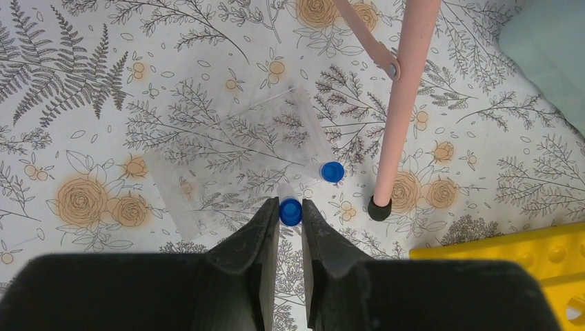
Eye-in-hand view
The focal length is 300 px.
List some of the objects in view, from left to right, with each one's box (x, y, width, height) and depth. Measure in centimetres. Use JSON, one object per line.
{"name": "clear plastic box", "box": [143, 88, 192, 153], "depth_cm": 25.7}
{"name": "pink metal stand", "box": [334, 0, 107, 221], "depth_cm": 13.7}
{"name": "yellow plastic rack", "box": [410, 223, 175, 108], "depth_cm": 27.2}
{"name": "light green plastic container", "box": [499, 0, 86, 133], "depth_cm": 22.3}

